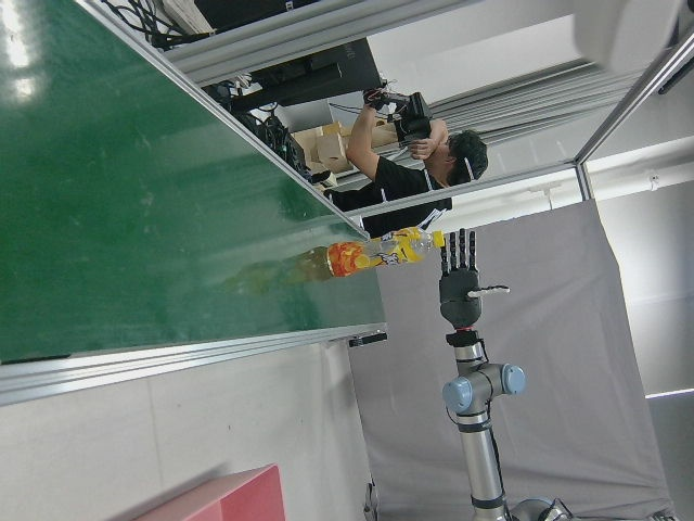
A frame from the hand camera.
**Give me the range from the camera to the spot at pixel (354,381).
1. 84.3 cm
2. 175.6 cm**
2. 175.6 cm

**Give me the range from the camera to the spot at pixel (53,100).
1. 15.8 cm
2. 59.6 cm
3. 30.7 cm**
3. 30.7 cm

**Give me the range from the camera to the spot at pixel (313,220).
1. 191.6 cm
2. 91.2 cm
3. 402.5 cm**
2. 91.2 cm

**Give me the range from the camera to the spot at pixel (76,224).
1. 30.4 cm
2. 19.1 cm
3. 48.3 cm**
1. 30.4 cm

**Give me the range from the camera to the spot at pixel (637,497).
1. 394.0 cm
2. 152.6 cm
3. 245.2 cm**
2. 152.6 cm

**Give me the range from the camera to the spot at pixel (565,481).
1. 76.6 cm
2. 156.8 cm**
2. 156.8 cm

